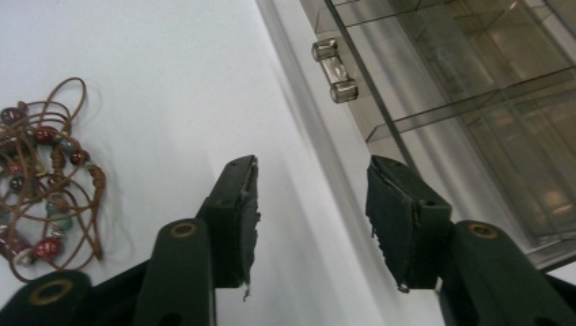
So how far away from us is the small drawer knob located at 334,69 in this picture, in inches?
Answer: Around 5.6in.
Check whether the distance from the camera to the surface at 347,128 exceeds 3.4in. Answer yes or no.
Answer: Yes.
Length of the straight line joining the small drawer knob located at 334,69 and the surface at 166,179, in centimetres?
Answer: Around 10.1cm.
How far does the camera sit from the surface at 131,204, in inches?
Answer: Around 5.7in.
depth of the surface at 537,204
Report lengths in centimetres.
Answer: Around 16.0cm.
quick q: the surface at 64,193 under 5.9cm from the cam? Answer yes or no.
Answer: No.
